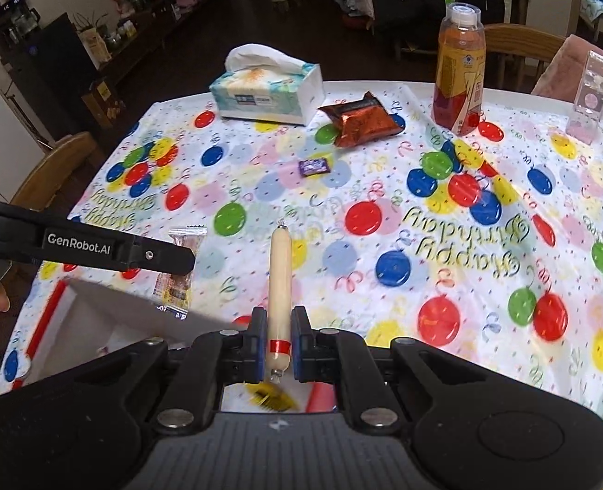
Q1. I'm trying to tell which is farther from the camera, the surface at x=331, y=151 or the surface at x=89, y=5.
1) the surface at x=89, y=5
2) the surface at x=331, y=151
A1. 1

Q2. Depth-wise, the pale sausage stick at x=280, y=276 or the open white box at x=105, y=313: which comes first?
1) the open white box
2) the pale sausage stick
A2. 2

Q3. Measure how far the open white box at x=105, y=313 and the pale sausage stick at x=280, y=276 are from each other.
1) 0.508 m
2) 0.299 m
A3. 2

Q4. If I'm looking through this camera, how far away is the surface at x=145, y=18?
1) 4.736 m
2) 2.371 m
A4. 2

